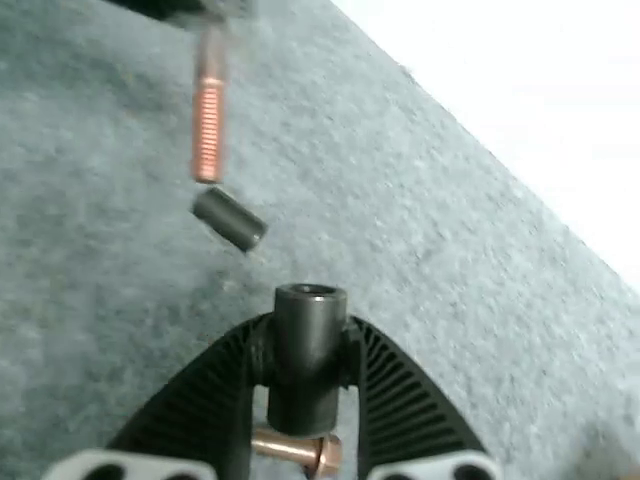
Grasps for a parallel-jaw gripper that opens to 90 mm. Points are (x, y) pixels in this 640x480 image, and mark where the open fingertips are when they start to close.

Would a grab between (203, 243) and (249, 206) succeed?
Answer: Yes

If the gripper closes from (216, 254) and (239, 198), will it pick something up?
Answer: Yes

